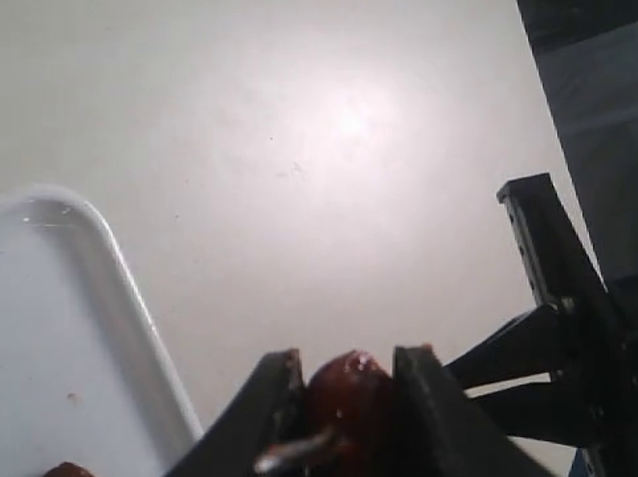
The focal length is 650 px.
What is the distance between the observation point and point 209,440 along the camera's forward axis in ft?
0.285

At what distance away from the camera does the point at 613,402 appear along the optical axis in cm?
22.1

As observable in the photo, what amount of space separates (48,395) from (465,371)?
0.541ft

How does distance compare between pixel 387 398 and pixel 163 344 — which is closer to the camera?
pixel 387 398

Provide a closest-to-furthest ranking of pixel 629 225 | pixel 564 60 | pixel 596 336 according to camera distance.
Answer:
1. pixel 596 336
2. pixel 629 225
3. pixel 564 60

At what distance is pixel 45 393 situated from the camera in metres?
0.267

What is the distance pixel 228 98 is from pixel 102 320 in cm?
15.1

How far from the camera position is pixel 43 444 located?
0.864ft

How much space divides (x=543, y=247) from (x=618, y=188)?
1933 millimetres

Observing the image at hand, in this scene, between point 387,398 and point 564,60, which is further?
point 564,60

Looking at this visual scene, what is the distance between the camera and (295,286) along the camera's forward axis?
1.299ft

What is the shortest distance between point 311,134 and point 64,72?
173mm

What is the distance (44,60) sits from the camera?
292 mm

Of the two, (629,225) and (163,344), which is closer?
(163,344)

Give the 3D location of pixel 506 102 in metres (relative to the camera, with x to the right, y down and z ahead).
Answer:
(0.205, -0.149, 0.706)

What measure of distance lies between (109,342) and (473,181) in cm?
41.0

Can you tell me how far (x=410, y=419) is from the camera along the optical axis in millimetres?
105

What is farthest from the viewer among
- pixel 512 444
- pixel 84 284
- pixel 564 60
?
pixel 564 60

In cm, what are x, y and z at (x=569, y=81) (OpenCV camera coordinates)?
(81.9, -51.5, 210.6)

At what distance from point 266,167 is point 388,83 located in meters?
0.174

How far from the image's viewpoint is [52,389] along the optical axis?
0.885 ft

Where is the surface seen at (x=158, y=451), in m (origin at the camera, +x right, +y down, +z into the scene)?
(-0.073, 0.097, 0.302)

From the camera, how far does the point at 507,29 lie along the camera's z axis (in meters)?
0.745
